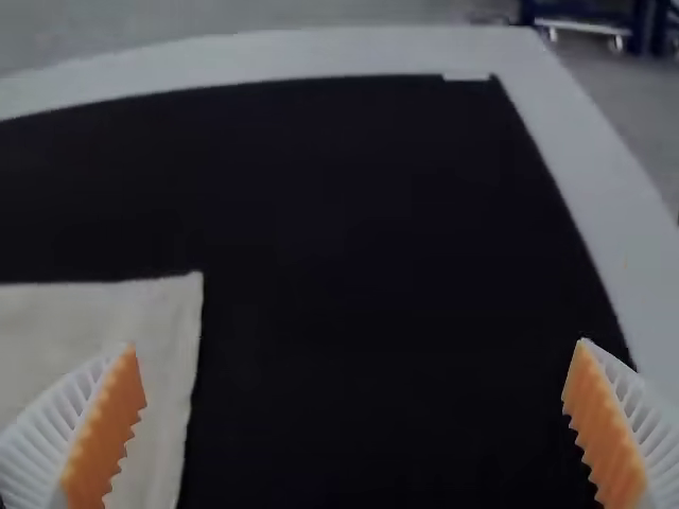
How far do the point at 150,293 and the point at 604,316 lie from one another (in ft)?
1.288

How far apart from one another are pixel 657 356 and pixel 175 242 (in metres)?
0.454

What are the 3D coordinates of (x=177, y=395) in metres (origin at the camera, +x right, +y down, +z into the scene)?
(-0.126, 0.095, 0.410)

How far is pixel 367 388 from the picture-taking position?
0.413 m

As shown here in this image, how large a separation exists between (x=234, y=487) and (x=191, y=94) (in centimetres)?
62.3

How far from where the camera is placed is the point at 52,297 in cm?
49.0

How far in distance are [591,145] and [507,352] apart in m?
0.375

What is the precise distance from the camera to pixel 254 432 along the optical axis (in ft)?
1.275

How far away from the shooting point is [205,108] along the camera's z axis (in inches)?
30.03

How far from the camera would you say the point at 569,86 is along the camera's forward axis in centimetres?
80.9

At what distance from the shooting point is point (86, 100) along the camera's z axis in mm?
863

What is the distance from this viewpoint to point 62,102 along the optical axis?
872mm

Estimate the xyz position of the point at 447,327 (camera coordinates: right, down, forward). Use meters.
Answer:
(0.078, 0.047, 0.452)

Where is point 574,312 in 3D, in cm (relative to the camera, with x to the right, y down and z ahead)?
(19.0, 3.8, 45.5)

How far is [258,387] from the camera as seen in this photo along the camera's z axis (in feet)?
1.369

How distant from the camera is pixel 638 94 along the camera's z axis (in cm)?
275.3

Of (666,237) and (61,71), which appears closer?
(666,237)

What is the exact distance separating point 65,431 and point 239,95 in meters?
0.749

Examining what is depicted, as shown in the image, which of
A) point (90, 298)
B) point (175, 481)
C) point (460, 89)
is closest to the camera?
point (175, 481)

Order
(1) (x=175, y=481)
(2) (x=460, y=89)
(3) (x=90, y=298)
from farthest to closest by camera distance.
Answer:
(2) (x=460, y=89), (3) (x=90, y=298), (1) (x=175, y=481)

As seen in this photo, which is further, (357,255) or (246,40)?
(246,40)

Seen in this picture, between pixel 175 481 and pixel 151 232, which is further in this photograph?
pixel 151 232

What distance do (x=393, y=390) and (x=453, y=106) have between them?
450 mm
